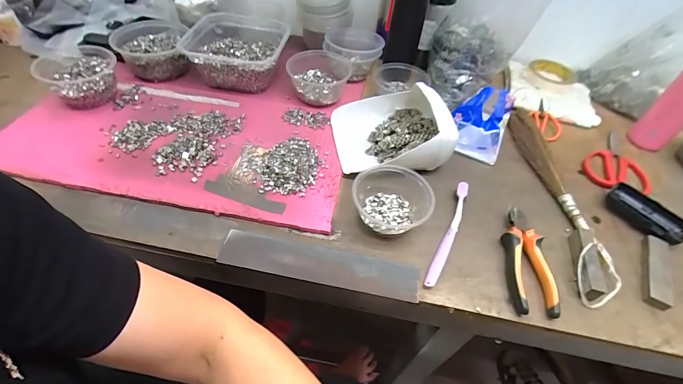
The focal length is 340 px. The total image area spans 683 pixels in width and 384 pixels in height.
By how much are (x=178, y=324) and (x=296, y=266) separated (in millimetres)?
168

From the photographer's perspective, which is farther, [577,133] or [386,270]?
[577,133]

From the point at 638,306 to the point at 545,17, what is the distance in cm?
62.3

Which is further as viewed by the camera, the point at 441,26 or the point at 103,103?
the point at 441,26

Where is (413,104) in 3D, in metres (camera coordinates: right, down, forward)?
(0.124, -0.150, 0.582)

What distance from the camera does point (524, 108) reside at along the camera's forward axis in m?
0.665

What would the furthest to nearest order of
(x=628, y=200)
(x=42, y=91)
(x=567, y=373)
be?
(x=567, y=373)
(x=42, y=91)
(x=628, y=200)

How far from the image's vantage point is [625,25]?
86.2 cm

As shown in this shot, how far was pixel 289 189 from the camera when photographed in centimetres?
48.4

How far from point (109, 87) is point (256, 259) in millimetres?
415

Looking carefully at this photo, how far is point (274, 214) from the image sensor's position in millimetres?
457

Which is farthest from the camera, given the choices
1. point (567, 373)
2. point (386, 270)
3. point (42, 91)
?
point (567, 373)

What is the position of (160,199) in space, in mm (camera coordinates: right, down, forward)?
(-246, 10, 462)

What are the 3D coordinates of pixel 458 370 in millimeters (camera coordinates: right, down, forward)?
(360, 547, 1037)

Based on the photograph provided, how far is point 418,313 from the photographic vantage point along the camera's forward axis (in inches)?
16.92

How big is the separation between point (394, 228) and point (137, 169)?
14.97 inches

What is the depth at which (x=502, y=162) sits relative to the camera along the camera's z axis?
23.11 inches

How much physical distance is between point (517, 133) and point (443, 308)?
0.383m

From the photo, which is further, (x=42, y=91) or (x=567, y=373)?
(x=567, y=373)

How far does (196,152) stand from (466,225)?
0.415 meters

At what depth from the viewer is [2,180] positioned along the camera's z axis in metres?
0.203

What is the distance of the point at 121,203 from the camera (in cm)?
46.2

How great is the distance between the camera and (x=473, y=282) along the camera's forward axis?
0.432m
